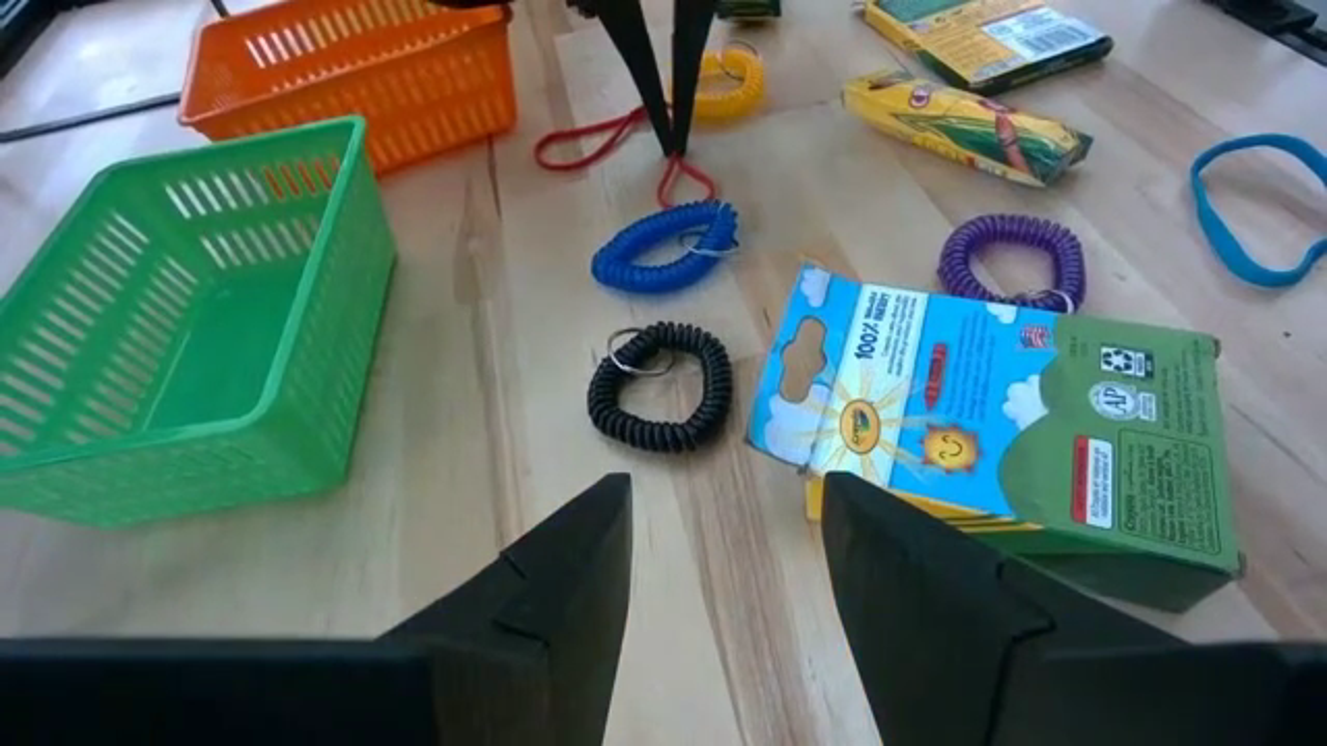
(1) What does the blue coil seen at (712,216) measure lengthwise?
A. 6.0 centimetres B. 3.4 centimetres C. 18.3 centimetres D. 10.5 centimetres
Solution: A
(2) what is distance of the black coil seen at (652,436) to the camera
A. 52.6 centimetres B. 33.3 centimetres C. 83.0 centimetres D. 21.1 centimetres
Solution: D
